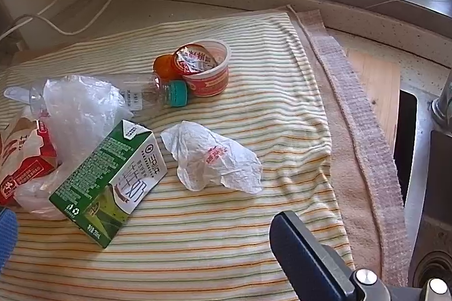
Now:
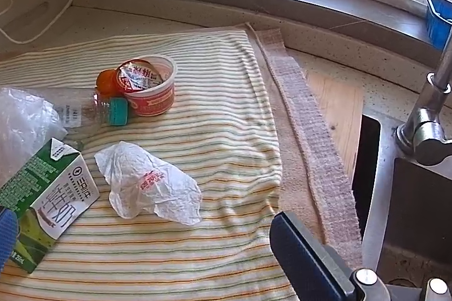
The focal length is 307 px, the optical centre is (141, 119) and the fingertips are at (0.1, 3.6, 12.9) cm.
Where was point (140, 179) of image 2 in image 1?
[206, 154]
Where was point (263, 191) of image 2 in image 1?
[316, 160]
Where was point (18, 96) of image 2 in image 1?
[88, 82]
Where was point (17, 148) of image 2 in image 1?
[89, 131]
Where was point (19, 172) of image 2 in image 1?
[94, 152]
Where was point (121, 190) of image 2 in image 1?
[188, 165]
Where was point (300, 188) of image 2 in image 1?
[348, 158]
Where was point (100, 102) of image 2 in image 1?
[161, 85]
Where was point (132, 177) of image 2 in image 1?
[197, 153]
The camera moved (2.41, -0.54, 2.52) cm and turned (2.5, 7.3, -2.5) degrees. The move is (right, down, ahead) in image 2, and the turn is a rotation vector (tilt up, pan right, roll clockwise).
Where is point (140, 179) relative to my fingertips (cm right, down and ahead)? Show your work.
In image 1: (206, 154)
Lens distortion: small
With the camera's turn undone = (206, 154) rotated by (-2.5, -7.3, 2.5) degrees = (164, 169)
Disparity in x = 164 − 140 = 24 px
Pixels from centre = 164 − 141 = 23 px
Depth = (focal length × move right − pixels from centre × move ahead) / disparity = (307 × 2.41 − 23 × 2.52) / 24 = (739.87 − 57.96) / 24 = 681.91 / 24 = 28.4 cm
Right of the camera = (x − centre x) × depth / focal length = (140 − 141) × 28.4 / 307 = -0.1 cm
Down from the camera = (y − centre y) × depth / focal length = (179 − 119) × 28.4 / 307 = 5.6 cm
Offset = (right, down, depth) − fingertips = (-0.1, 5.6, 28.4) − (0.1, 3.6, 12.9) = (-0.2, 2.0, 15.5) cm
If I closed now, would that point be between the fingertips? no
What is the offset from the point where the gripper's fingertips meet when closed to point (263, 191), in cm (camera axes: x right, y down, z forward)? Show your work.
In image 1: (316, 160)
Lens distortion: too large to triangulate
Depth ≈ 25.0 cm
Right of the camera ≈ 10.7 cm
Down from the camera ≈ 6.3 cm
Offset = (right, down, depth) − fingertips = (10.7, 6.3, 25.0) − (0.1, 3.6, 12.9) = (10.6, 2.7, 12.1) cm
If I closed now, would that point be between the fingertips? no
